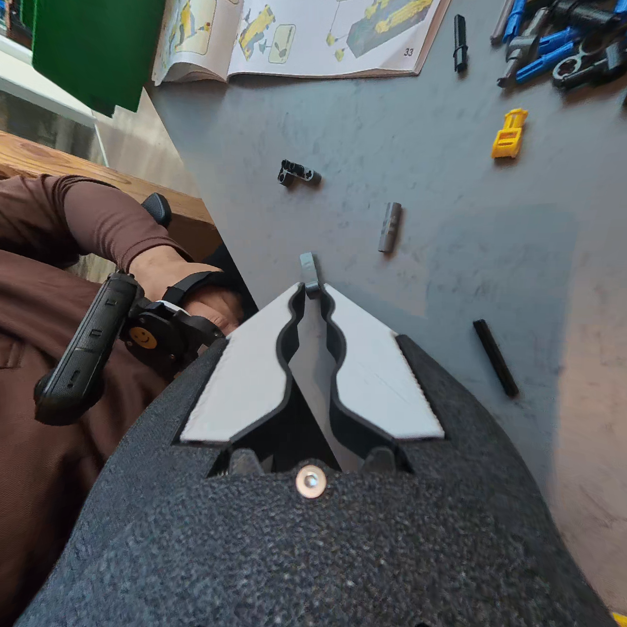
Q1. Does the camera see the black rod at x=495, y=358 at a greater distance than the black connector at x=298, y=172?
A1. No.

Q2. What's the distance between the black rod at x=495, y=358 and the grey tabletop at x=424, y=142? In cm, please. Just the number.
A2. 10

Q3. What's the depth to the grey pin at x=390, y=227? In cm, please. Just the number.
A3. 13

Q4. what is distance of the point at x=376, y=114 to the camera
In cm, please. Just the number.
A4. 14

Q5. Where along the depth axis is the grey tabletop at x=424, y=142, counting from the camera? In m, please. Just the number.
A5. 0.13

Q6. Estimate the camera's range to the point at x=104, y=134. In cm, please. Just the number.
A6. 304

